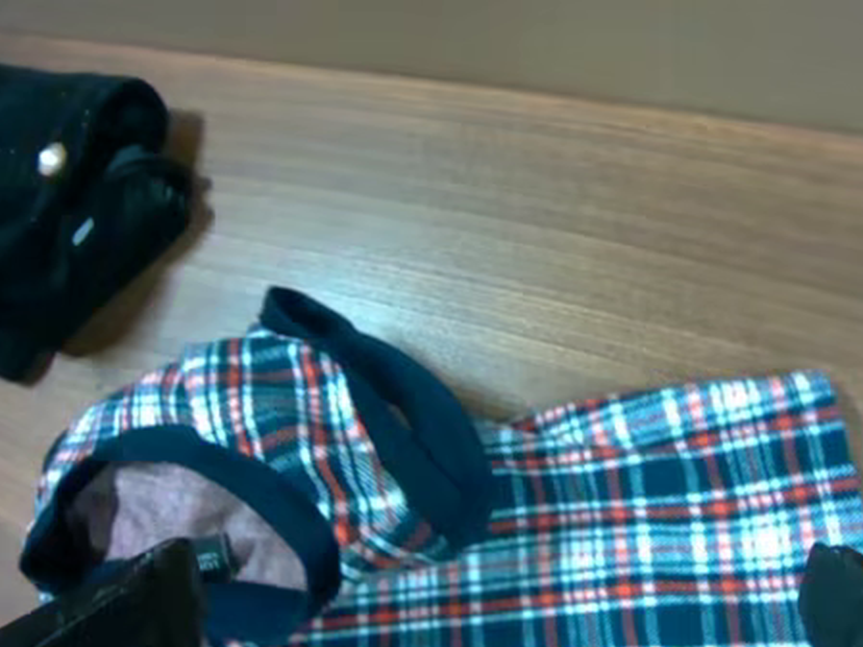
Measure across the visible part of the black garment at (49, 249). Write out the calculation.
Real size ≈ 20.6 cm
Opposite edges: (49, 73), (49, 352)
Size in the image = 352 - 73 = 279 px
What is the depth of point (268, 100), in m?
0.471
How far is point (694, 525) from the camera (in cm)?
30.1
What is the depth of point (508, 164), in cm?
40.2
